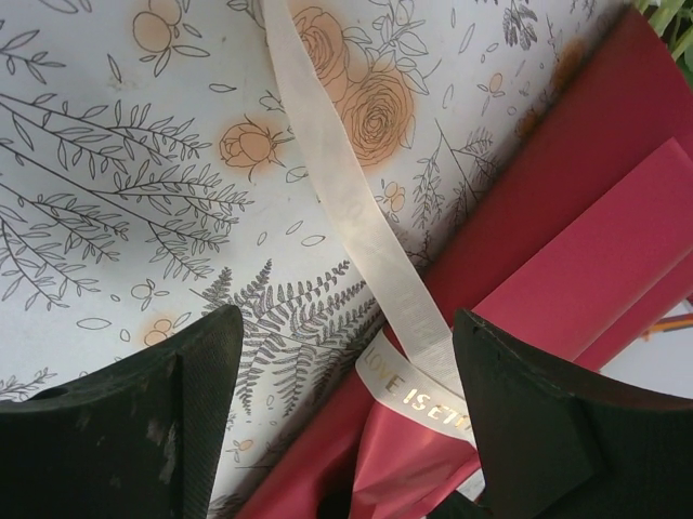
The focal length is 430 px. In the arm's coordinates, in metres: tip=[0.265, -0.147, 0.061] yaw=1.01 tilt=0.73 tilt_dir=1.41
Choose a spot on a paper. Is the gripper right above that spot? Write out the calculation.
Paper: pixel (159, 204)
Spot straight below the gripper: (272, 253)
Offset right in the image ~ -0.040 m
Offset up in the image ~ 0.037 m
Image right, in the arm's axes = (cos(yaw), sin(yaw)) = (cos(1.01), sin(1.01)) = (0.532, 0.847)
Image up, in the arm's axes = (-sin(yaw), cos(yaw)) = (-0.847, 0.532)
Move = offset right * image right + offset up * image up = -0.040 * (0.532, 0.847) + 0.037 * (-0.847, 0.532) = (-0.053, -0.014) m
New position = tip + move = (0.265, -0.147) + (-0.053, -0.014) = (0.212, -0.161) m
Length of the move = sqrt((-0.053)**2 + (-0.014)**2) = 0.055 m
Lined up (within 0.02 m)? 0.055 >= 0.02, so no
